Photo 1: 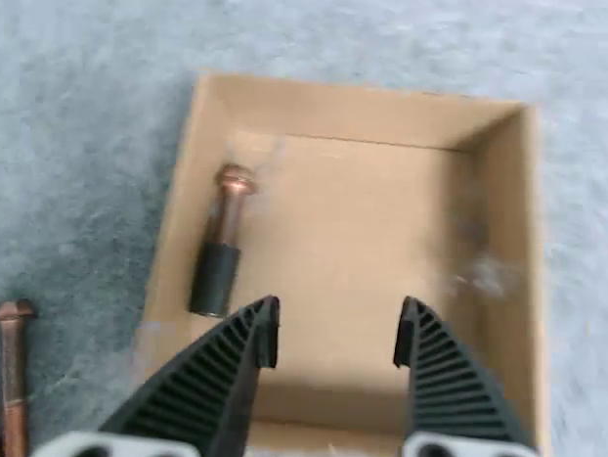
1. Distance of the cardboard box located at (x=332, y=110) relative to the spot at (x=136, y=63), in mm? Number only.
129
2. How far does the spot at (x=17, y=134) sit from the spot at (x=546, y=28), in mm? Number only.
326
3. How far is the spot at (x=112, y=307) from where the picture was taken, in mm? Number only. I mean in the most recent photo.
228
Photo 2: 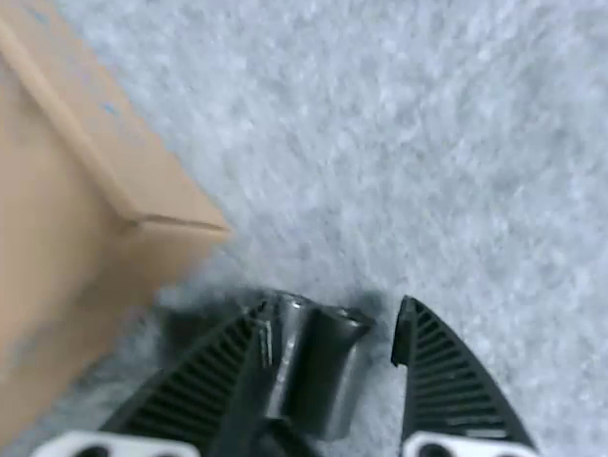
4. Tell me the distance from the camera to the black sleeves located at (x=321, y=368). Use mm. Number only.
120
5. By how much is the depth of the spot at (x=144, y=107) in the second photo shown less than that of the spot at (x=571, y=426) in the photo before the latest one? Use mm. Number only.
51
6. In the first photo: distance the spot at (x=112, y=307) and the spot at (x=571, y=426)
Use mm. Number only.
234
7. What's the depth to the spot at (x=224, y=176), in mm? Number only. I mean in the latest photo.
150
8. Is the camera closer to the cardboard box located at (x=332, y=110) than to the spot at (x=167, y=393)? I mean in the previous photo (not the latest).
No.
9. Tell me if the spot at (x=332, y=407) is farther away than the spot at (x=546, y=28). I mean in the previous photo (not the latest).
No.
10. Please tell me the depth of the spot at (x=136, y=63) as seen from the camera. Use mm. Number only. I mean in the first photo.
268
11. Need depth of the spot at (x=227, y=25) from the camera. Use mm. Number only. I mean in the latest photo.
154
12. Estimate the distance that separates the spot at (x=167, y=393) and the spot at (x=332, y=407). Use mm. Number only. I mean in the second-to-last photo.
140
